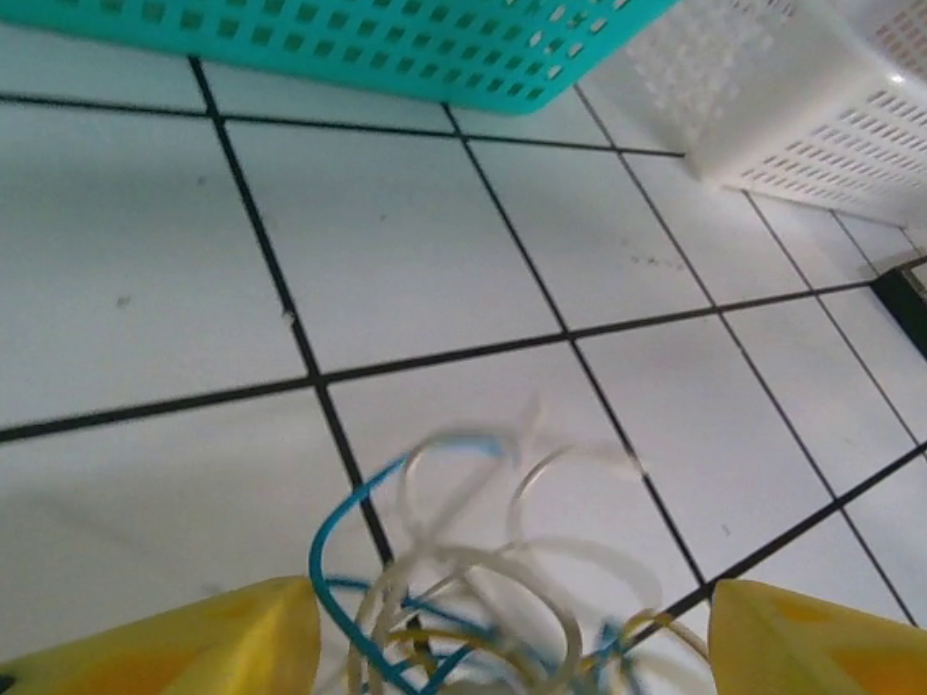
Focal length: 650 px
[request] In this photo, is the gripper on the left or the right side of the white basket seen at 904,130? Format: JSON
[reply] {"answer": "left"}
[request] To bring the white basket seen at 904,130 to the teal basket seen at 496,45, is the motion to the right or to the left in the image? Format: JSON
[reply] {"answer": "left"}
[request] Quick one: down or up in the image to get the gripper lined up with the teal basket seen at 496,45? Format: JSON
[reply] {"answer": "up"}
